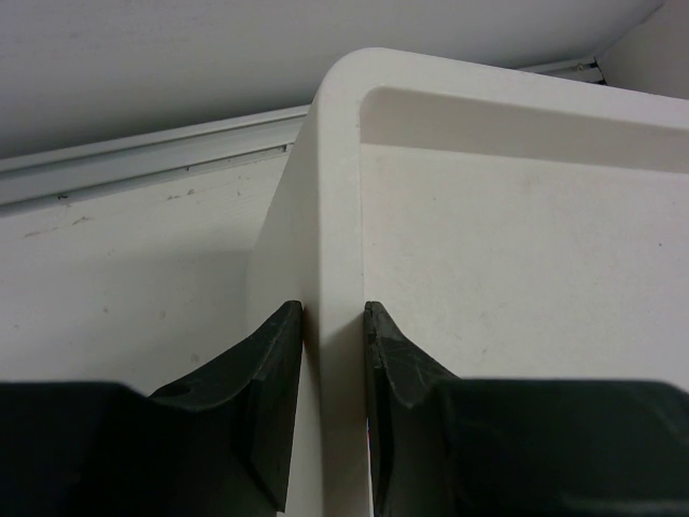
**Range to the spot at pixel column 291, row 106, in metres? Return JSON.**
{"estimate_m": 0.438}

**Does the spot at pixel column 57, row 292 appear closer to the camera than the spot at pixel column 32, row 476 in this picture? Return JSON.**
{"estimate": false}

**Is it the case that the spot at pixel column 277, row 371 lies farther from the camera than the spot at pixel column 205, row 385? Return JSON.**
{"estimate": true}

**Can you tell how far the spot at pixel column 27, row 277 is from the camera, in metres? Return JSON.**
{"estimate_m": 0.316}

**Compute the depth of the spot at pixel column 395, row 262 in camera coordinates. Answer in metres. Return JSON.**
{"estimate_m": 0.170}

